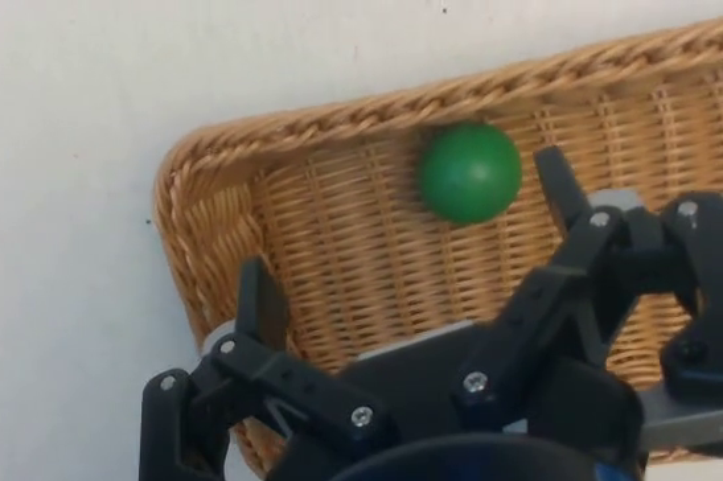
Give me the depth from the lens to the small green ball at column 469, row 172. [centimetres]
about 33.7 centimetres

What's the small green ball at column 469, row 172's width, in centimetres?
about 4.6 centimetres

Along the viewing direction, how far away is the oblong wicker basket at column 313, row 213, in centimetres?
about 37.9 centimetres

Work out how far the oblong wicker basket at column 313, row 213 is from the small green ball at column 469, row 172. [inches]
about 3.1 inches

